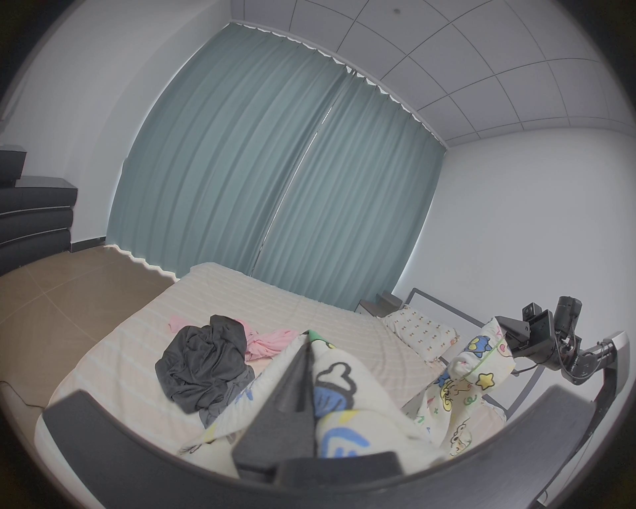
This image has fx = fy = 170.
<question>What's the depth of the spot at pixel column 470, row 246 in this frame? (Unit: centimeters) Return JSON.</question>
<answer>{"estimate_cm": 128.7}</answer>
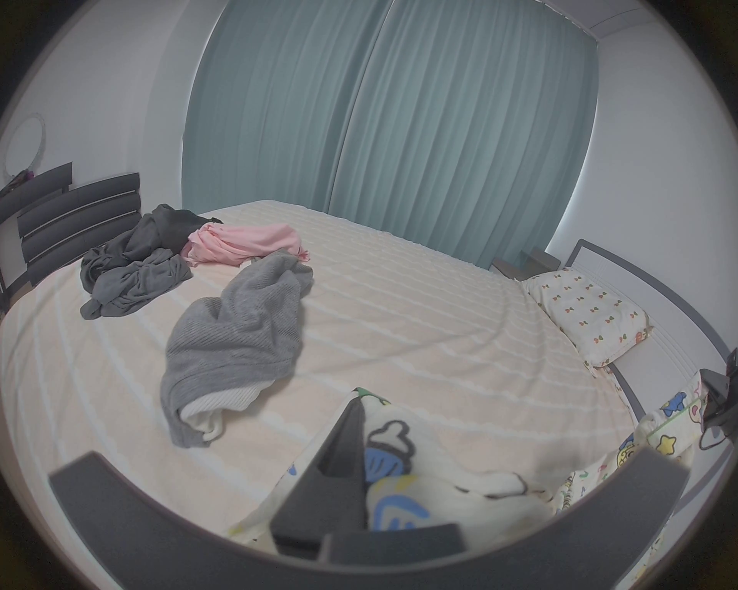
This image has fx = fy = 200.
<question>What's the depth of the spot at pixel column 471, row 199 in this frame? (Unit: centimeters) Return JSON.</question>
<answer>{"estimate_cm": 115.7}</answer>
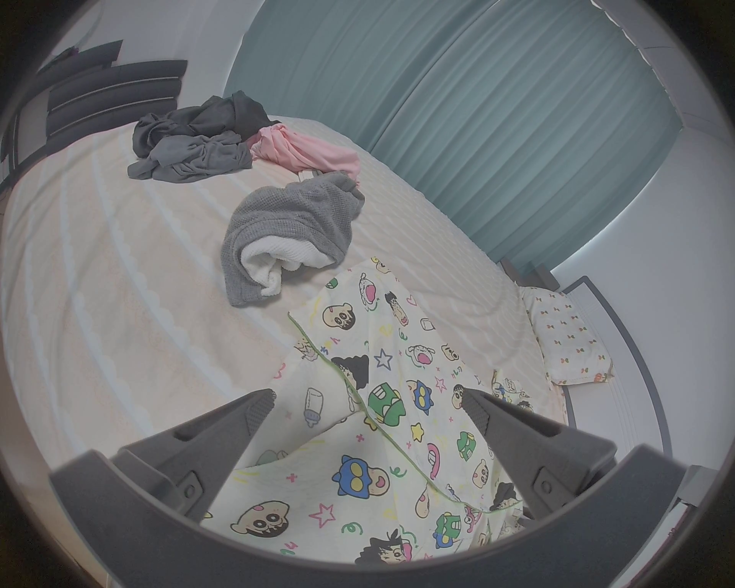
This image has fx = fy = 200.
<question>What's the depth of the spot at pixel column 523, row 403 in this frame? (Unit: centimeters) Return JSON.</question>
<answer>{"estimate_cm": 38.1}</answer>
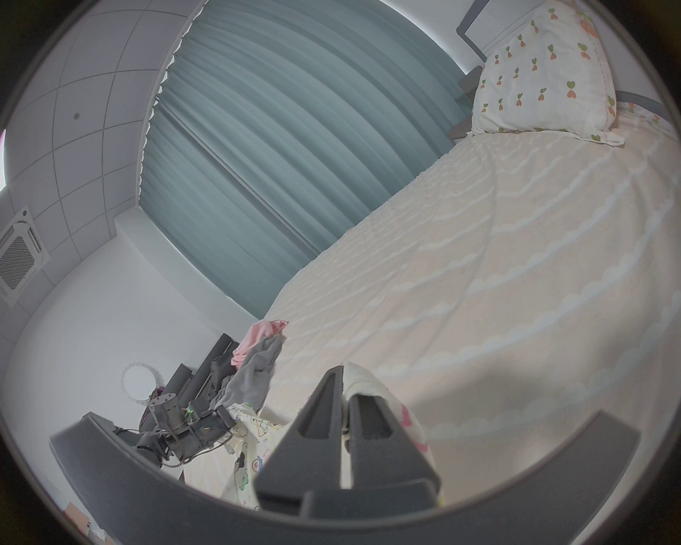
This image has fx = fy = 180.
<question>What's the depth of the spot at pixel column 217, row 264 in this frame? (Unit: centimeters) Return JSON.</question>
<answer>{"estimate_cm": 205.8}</answer>
